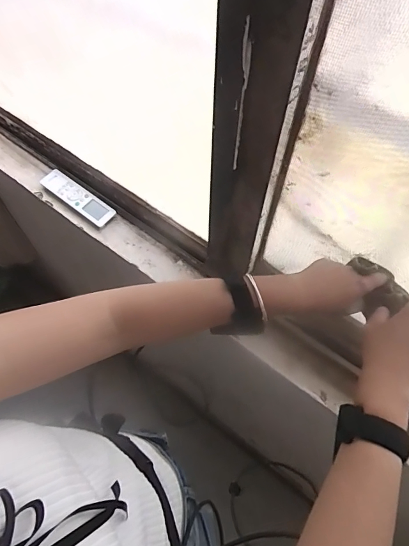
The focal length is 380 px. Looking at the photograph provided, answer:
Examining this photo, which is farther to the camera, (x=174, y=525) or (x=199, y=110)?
(x=199, y=110)

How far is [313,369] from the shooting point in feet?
2.149

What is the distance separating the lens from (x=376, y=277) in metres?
0.477

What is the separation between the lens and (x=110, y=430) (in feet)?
1.553

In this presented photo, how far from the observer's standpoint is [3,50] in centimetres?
71.6

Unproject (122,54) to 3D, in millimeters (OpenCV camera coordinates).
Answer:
(-149, -396, 693)

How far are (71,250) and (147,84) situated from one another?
611 mm

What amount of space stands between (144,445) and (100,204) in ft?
1.636

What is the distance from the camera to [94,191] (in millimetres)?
813

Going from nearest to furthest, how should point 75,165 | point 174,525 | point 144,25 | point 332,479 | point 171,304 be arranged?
1. point 332,479
2. point 171,304
3. point 174,525
4. point 144,25
5. point 75,165

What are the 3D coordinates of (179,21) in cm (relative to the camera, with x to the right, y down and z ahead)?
(-4.3, -43.2, 65.6)

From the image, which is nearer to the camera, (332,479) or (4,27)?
(332,479)

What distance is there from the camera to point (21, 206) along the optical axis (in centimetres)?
102.2

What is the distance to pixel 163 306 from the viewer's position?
404 millimetres

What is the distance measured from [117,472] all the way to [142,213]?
488mm

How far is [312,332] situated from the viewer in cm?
65.8

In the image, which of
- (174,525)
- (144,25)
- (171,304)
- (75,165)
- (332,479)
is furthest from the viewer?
(75,165)

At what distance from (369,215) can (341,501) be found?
292 mm

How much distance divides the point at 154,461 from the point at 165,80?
690mm

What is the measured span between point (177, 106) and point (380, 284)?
0.596 meters

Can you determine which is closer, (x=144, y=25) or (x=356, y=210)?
(x=356, y=210)

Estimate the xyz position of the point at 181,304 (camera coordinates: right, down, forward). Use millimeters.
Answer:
(-25, 33, 408)

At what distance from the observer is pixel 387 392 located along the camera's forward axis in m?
0.366
